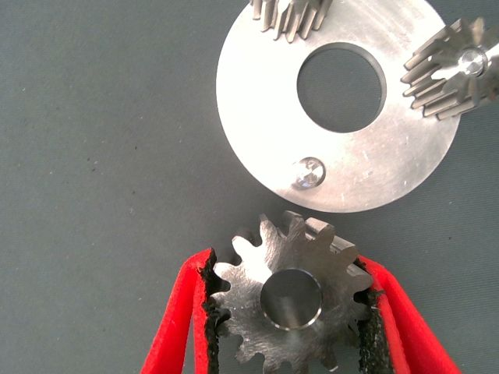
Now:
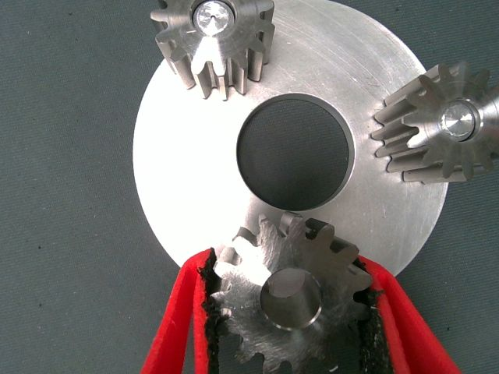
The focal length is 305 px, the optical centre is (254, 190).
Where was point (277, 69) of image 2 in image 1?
[332, 22]
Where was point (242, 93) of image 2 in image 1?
[304, 38]
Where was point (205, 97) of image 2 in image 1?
[275, 39]
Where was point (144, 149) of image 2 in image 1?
[226, 76]
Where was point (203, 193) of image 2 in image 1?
[268, 113]
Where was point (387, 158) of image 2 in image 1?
[413, 97]
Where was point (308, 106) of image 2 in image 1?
[352, 55]
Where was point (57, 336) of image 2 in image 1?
[147, 217]
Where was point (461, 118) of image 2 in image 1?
[474, 60]
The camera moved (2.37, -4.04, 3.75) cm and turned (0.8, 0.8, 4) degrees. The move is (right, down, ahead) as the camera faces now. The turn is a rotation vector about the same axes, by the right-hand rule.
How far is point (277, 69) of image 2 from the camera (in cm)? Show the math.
In image 1: (332, 22)
Lens distortion: small
Without the rotation = (332, 22) rotated by (-0.8, -0.8, -4) degrees = (315, 23)
Parallax in y = 23 − 69 = -46 px
Pixels from centre = 23 − 190 = -167 px
Depth = (focal length × move down − pixels from centre × move ahead) ÷ parallax = (305 × (-4.04) − (-167) × 3.75) ÷ (-46) = (-1232.2 − (-626.25)) ÷ (-46) = -605.95 ÷ (-46) = 13.2 cm
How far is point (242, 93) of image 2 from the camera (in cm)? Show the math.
In image 1: (304, 38)
Lens distortion: small
Without the rotation = (304, 38) rotated by (-0.8, -0.8, -4) degrees = (289, 41)
Parallax in y = 41 − 93 = -52 px
Pixels from centre = 41 − 190 = -149 px
Depth = (focal length × move down − pixels from centre × move ahead) ÷ parallax = (305 × (-4.04) − (-149) × 3.75) ÷ (-52) = (-1232.2 − (-558.75)) ÷ (-52) = -673.45 ÷ (-52) = 13.0 cm
